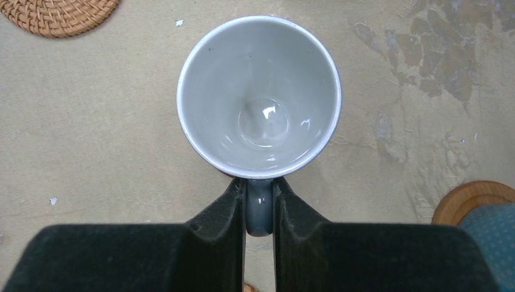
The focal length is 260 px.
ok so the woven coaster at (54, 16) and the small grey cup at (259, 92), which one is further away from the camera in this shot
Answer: I think the woven coaster.
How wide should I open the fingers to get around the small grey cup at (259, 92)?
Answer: I'd put it at 6.5 cm.
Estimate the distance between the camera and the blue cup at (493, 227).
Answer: Roughly 17.3 cm.
